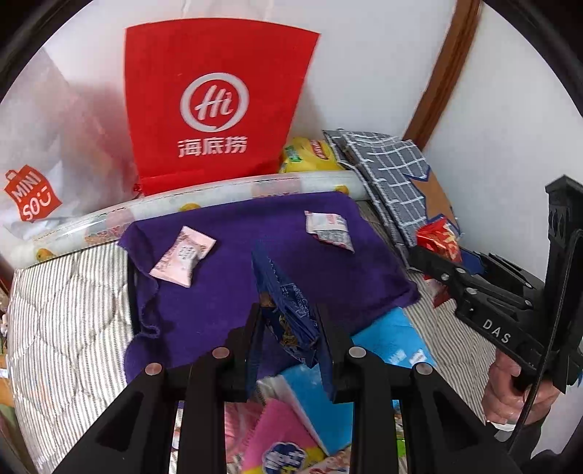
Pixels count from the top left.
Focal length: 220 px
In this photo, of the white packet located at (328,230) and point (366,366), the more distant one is the white packet located at (328,230).
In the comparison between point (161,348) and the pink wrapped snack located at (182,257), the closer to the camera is point (161,348).
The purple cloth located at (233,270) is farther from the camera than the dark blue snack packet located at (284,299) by seventeen centimetres.
